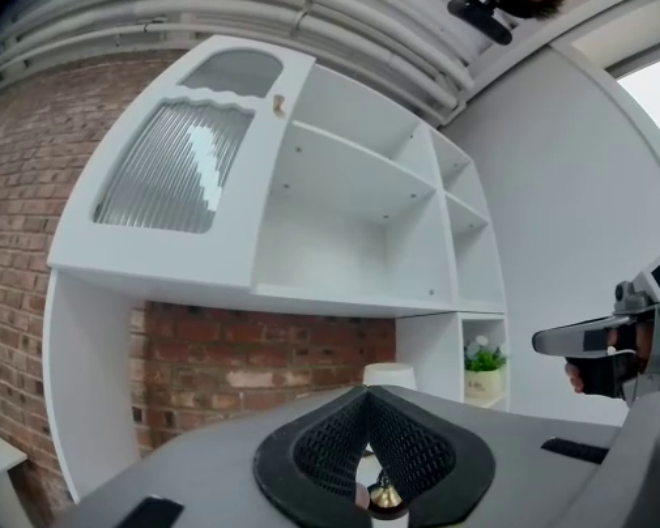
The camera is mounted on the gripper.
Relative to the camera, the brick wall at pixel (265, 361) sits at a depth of 48.1 centimetres.
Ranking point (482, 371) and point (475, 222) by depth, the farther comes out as point (475, 222).
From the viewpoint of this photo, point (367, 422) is 8.7 centimetres away.
